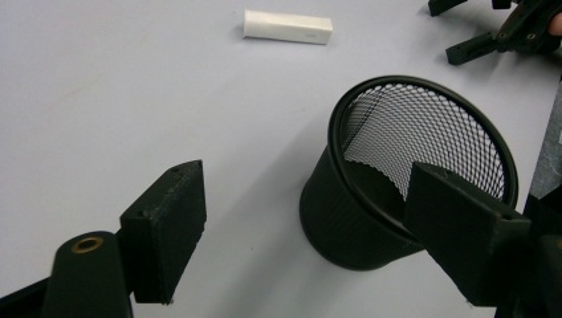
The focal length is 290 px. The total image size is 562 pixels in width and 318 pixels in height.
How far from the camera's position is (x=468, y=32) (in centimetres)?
34.5

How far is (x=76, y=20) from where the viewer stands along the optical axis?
0.283m

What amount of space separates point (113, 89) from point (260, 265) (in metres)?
0.196

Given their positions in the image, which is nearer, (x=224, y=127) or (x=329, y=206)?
(x=329, y=206)

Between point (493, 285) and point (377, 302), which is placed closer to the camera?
point (493, 285)

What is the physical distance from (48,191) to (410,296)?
10.45 inches

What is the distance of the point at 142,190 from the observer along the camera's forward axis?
0.694ft

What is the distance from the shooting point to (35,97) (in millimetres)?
238

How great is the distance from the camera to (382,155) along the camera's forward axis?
0.705 ft

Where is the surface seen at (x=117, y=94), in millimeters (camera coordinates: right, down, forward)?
(-142, -56, 248)

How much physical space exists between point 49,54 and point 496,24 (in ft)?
1.622

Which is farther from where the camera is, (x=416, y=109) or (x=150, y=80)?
(x=150, y=80)

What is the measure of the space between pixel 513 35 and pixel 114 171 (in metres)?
0.373

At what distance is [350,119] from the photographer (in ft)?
0.562

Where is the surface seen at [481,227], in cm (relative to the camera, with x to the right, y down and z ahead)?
(4.9, 1.6, 6.9)

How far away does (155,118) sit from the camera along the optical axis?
0.791 ft

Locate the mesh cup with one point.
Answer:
[399,186]

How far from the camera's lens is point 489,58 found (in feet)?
1.064
